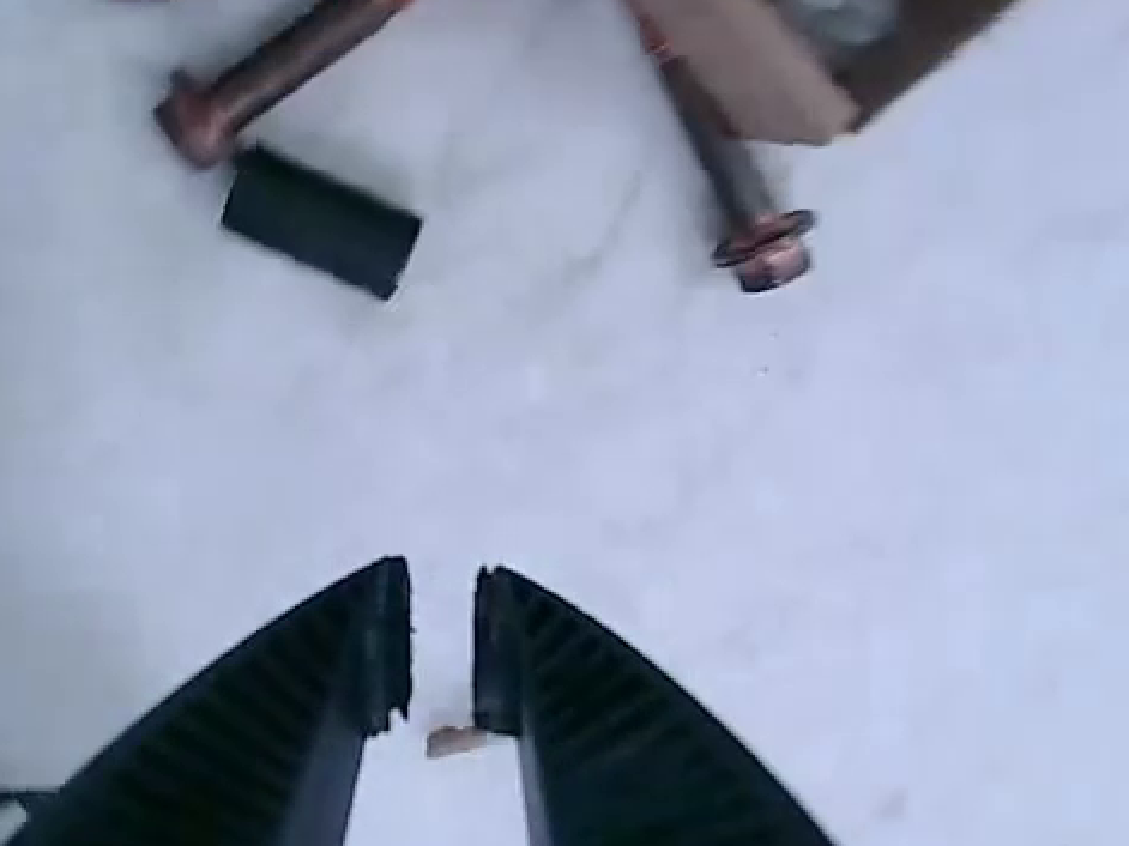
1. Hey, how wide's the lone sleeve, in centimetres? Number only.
1.7
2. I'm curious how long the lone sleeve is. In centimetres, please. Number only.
3.4
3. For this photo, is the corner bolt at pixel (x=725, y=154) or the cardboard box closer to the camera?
cardboard box
